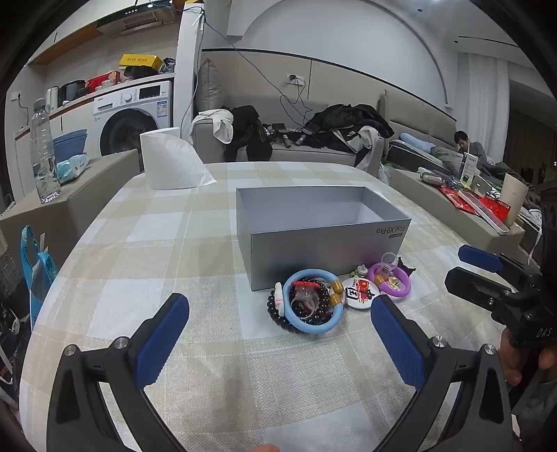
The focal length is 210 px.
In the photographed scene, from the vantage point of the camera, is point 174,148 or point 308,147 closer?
point 174,148

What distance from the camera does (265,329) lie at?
6.27 inches

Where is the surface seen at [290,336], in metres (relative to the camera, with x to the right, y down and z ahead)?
(0.009, 0.077, 0.155)

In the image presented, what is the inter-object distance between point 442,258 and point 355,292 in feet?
0.625

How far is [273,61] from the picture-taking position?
1416mm

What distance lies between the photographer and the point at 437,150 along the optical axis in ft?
4.960

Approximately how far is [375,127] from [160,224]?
61.91 inches

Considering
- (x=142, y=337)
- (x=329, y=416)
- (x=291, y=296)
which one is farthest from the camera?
(x=291, y=296)

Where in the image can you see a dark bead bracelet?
(274, 309)

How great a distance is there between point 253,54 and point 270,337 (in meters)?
2.058

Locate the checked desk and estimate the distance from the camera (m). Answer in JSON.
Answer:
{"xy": [181, 250], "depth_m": 0.231}

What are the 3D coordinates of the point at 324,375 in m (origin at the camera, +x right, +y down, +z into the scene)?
(0.033, 0.098, 0.127)

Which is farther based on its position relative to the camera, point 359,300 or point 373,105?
point 373,105

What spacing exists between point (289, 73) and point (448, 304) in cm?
203.5

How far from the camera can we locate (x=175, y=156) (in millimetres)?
361

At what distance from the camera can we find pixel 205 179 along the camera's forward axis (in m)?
0.411

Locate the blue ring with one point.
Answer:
[313, 301]

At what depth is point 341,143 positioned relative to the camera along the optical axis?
1.369 m

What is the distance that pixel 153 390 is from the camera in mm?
99

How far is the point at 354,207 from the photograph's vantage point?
29.4 centimetres
